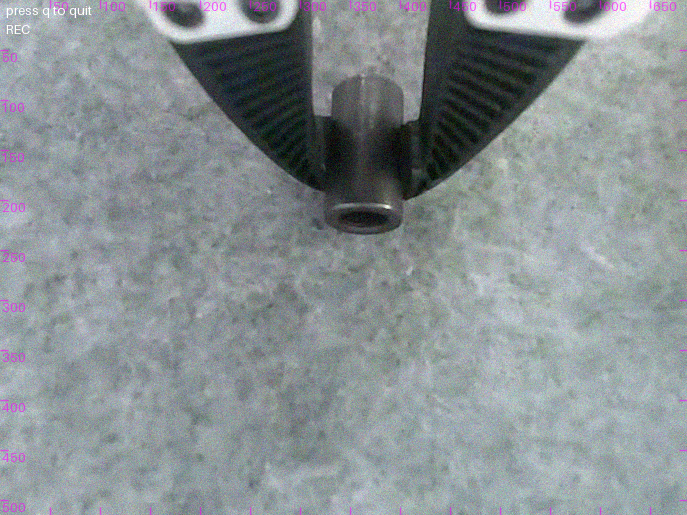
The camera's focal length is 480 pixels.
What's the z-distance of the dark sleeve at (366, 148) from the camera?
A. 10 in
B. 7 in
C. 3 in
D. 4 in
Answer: D.
